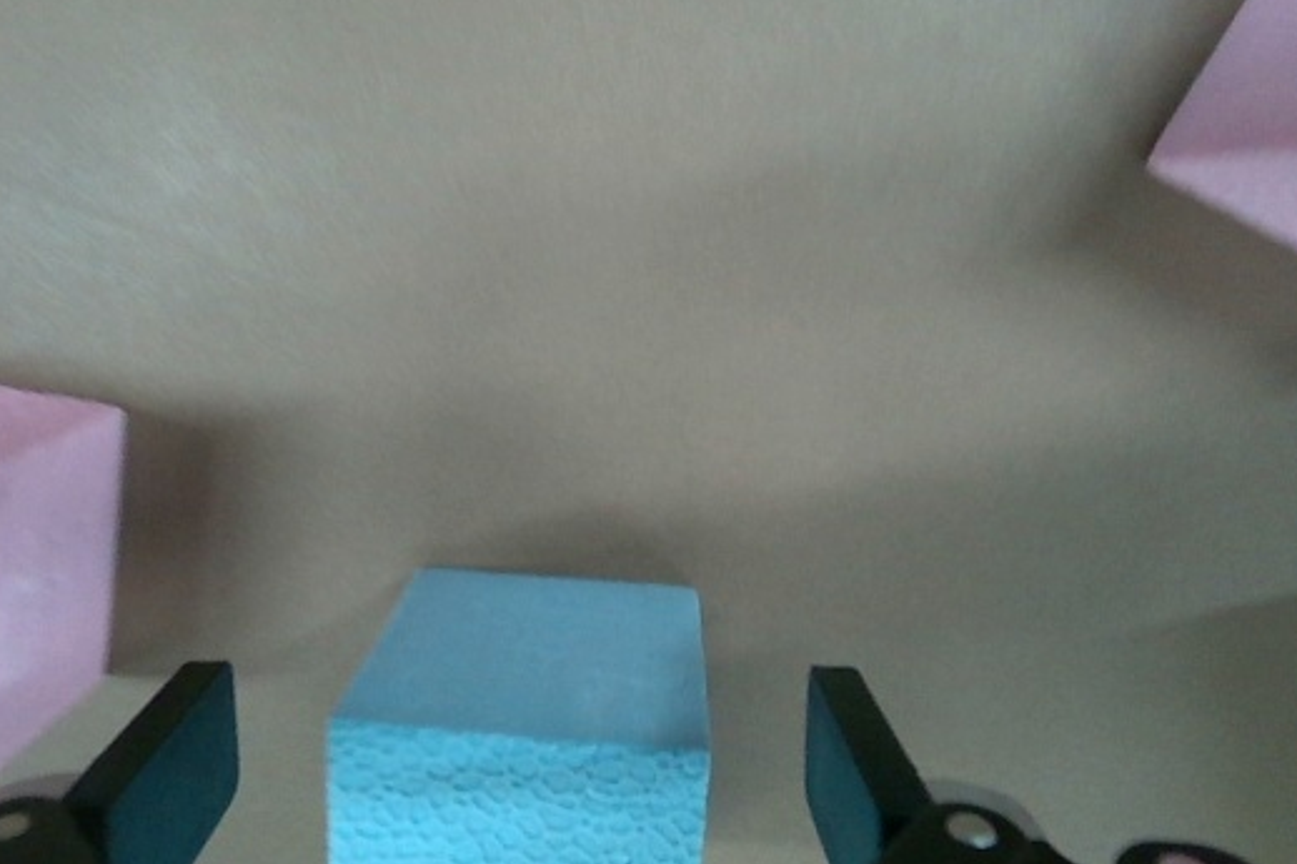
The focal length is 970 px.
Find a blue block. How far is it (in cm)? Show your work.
Position in the image: (519, 725)
Edges: (329, 756), (707, 756)
Span in pixels = 707 - 329 = 378 px
Actual span: about 5.8 cm
Depth = focal length * actual span / span in pixels = 970 * 5.8 / 378 = 14.9 cm
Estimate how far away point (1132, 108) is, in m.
0.182
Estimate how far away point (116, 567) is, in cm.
21.2
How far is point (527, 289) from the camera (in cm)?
19.6
